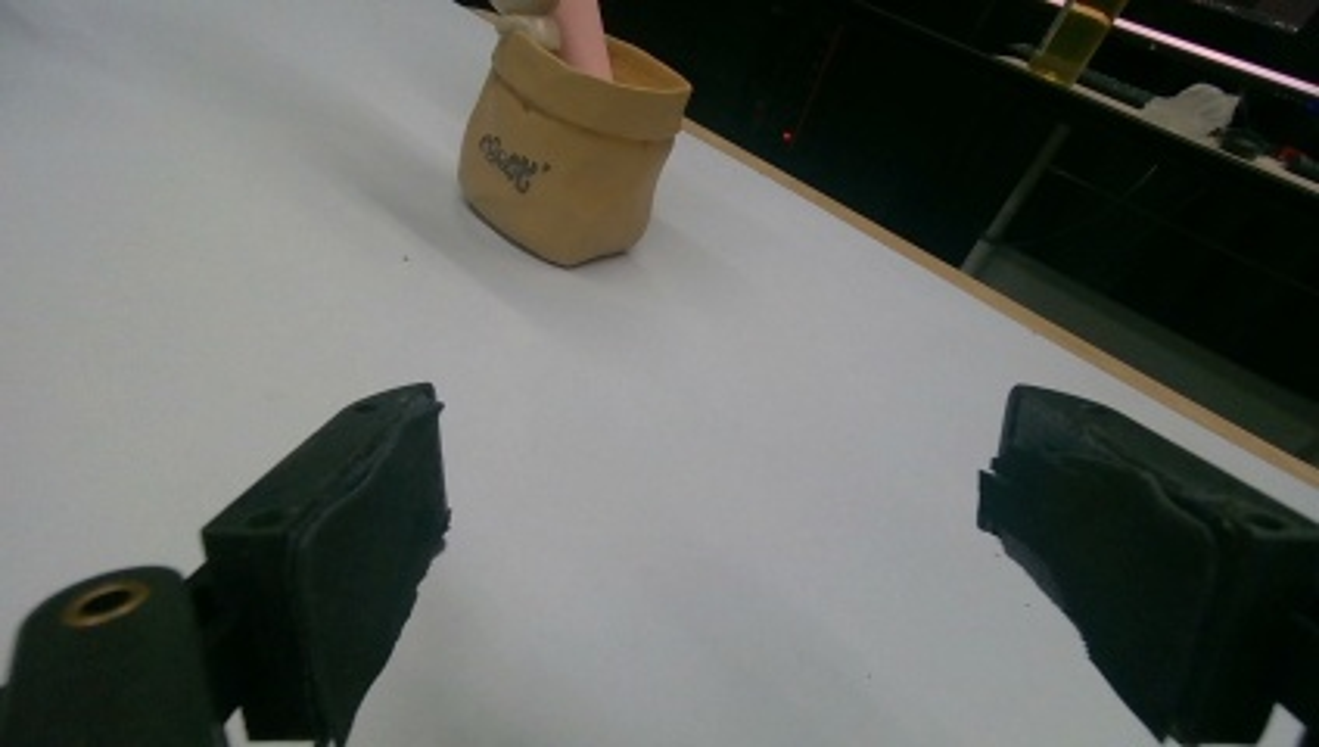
- the small tan sack-shaped pot - width: 77 millimetres
- the small tan sack-shaped pot camera distance: 248 millimetres
